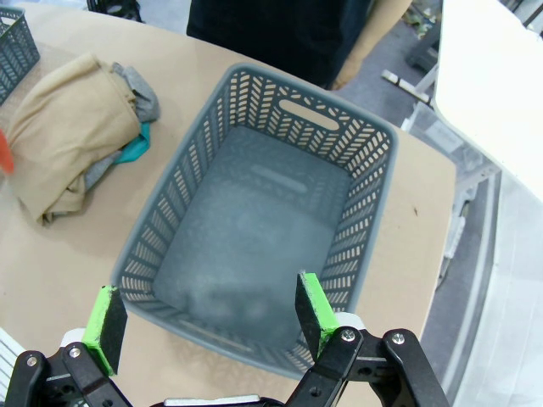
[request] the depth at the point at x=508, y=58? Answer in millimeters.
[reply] 710 millimeters
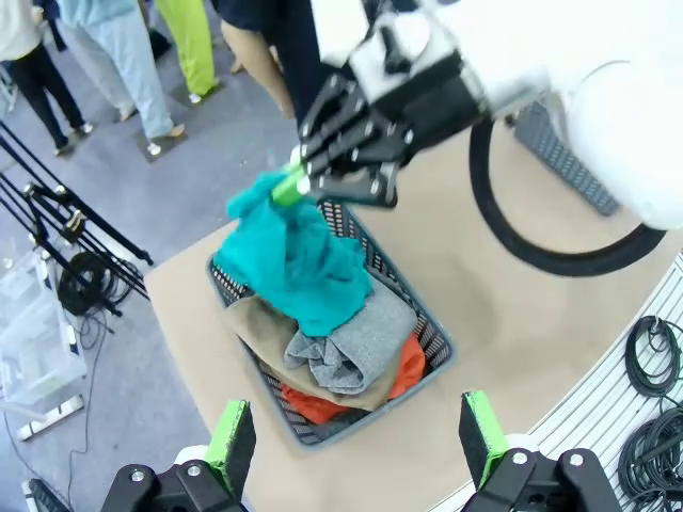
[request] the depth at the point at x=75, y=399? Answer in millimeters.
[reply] 1355 millimeters
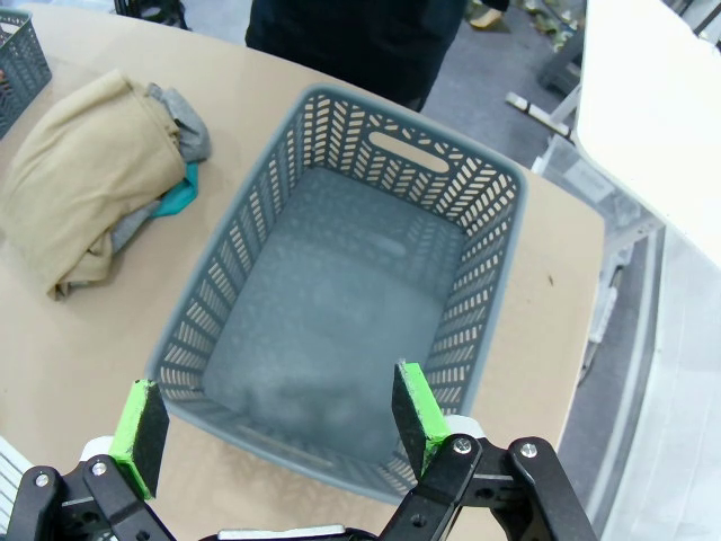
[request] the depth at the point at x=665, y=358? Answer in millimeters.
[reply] 1285 millimeters
